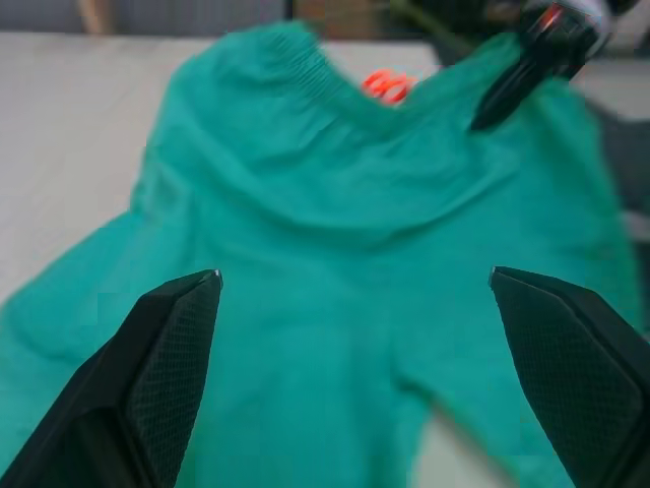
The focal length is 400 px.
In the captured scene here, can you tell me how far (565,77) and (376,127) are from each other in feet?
0.46

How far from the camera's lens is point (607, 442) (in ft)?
0.21

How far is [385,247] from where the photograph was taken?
10.64 inches

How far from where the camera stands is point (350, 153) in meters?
0.32

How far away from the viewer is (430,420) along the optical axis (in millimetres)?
190

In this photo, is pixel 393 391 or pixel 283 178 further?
pixel 283 178

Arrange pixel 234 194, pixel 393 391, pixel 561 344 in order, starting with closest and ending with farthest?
pixel 561 344
pixel 393 391
pixel 234 194

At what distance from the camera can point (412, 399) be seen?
19.7 cm

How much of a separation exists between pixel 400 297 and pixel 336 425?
0.09 metres

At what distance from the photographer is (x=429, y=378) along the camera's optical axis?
201 mm

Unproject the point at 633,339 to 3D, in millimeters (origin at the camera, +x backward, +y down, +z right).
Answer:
(-66, 16, 51)

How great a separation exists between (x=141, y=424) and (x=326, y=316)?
0.17 m

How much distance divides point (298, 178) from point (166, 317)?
0.23 metres

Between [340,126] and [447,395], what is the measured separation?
20.9 cm

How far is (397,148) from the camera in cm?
32.2

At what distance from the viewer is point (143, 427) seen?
0.06 metres

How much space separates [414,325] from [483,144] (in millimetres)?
169

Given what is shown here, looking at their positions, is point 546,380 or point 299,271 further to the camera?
point 299,271

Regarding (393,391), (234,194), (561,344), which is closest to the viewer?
(561,344)

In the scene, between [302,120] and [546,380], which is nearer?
[546,380]

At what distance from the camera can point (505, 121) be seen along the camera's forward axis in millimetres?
310

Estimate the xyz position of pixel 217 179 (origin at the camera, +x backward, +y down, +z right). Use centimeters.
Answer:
(-27.2, -4.4, -7.3)

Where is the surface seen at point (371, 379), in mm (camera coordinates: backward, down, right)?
(-203, 68, 23)
